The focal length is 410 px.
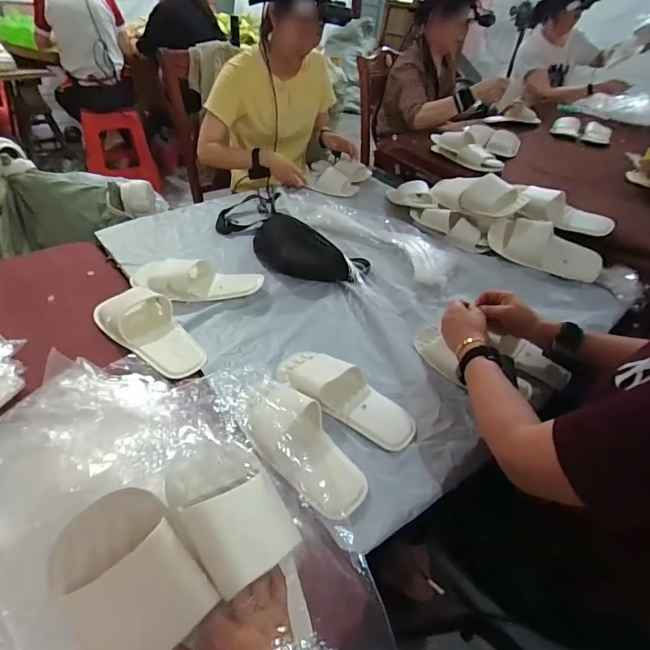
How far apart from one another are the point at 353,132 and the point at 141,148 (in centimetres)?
114.7

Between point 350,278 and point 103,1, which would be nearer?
point 350,278

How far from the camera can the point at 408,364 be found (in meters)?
0.75

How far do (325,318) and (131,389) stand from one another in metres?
0.37

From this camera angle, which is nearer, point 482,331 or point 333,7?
point 482,331

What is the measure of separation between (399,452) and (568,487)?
0.774 feet

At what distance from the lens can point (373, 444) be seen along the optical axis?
2.043 ft

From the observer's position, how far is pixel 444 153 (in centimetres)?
119.5

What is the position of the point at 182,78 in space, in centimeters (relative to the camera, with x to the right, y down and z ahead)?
(-47.5, -81.7, 136.8)

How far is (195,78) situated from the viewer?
1.36 m

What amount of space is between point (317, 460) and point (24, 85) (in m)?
2.49

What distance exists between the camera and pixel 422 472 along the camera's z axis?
60.6 centimetres

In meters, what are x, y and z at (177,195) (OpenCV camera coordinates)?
(-0.822, -0.723, 2.299)

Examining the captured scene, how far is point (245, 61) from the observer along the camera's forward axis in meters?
1.13

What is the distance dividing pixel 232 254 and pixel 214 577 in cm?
75.3

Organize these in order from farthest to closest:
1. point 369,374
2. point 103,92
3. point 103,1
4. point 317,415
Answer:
point 103,92 → point 103,1 → point 369,374 → point 317,415

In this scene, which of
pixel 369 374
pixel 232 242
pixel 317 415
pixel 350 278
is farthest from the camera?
pixel 232 242

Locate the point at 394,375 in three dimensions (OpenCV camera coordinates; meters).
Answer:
(0.125, 0.090, 0.738)

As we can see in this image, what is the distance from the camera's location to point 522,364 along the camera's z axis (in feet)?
2.52

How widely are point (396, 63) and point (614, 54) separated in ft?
2.82

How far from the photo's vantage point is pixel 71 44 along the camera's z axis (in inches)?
71.02

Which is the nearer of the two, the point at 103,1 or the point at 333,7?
the point at 333,7

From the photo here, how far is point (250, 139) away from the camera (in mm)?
1262
